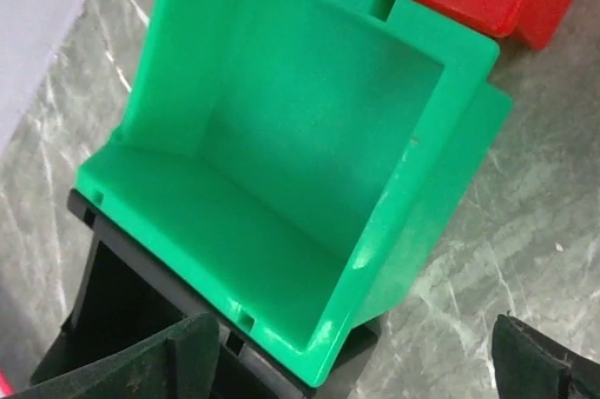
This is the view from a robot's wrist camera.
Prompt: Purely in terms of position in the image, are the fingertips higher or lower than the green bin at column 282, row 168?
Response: lower

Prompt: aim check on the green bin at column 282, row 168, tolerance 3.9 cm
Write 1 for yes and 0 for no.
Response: 0

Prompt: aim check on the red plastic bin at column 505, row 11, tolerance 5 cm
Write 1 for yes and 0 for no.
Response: 0

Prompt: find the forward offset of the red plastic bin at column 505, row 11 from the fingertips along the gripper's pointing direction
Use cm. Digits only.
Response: 5.0

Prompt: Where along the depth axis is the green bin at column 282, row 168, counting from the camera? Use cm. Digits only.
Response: 25.7

